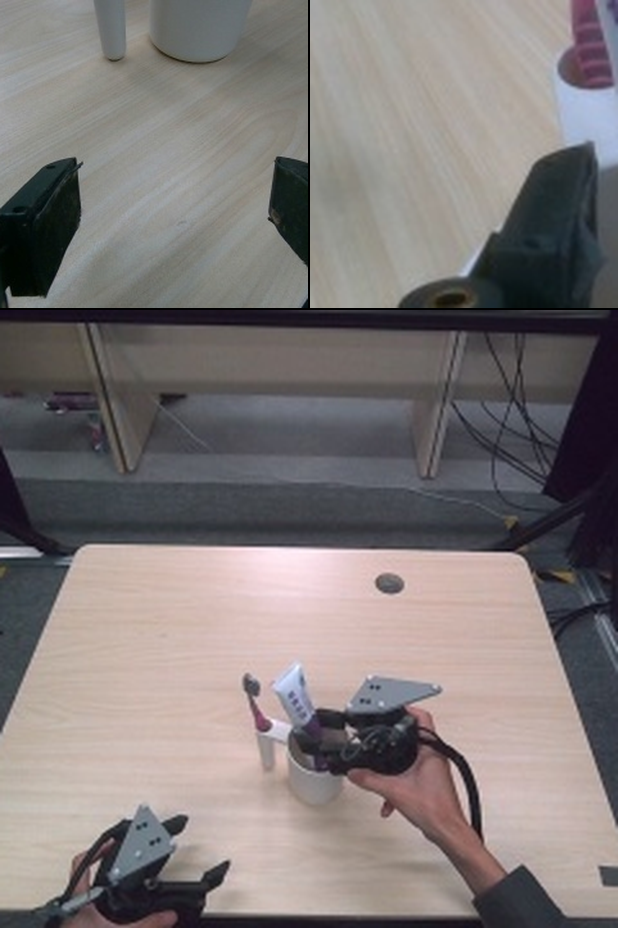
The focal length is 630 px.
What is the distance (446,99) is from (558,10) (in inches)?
3.11

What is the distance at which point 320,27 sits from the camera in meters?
0.381

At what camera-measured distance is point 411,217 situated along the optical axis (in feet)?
0.860

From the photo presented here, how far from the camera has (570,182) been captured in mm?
85

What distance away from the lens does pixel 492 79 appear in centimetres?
30.7

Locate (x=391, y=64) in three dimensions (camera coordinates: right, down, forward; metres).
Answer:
(-0.033, -0.045, 0.337)

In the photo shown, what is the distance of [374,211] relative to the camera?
0.270 m

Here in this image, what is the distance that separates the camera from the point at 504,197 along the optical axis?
0.831ft

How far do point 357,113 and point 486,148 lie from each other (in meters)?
0.073

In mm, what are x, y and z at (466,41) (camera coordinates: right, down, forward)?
(3, -58, 333)

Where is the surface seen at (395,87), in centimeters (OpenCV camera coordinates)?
(-3.1, -3.2, 32.4)

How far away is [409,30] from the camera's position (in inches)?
13.96

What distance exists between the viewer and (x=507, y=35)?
1.071 ft

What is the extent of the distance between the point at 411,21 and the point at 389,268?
0.160m

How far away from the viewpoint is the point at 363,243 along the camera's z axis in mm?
261

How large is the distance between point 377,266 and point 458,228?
32mm
